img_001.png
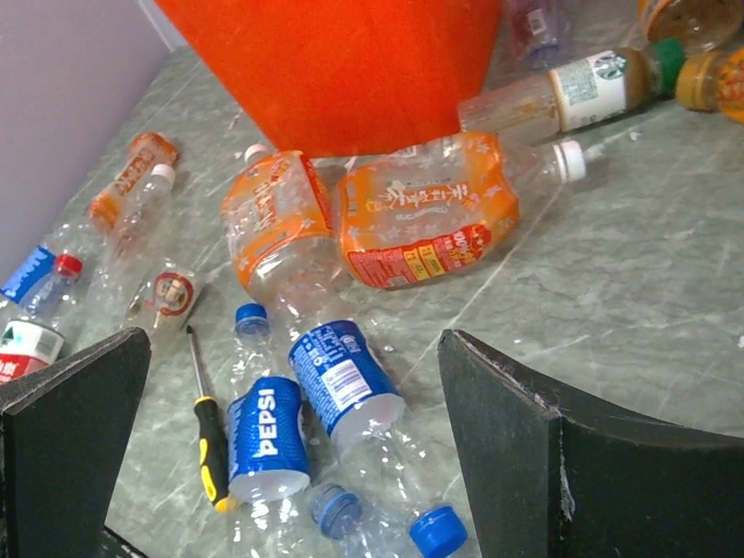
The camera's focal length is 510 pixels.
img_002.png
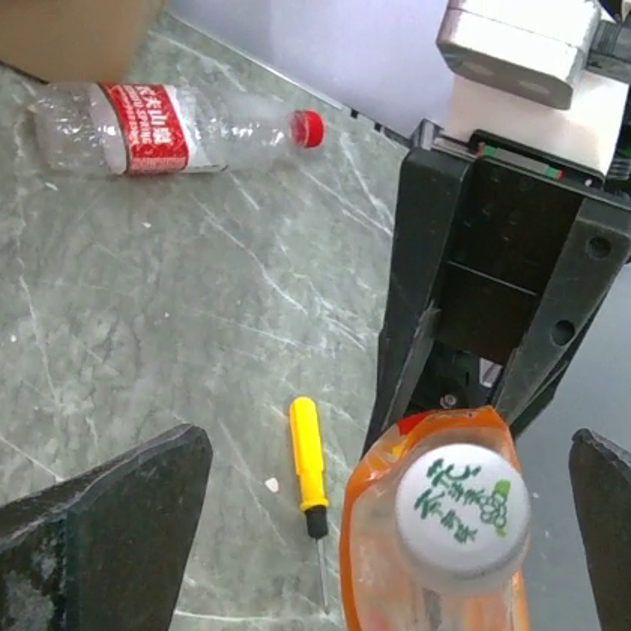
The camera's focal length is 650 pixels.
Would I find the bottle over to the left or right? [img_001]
right
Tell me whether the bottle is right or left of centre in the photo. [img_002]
left
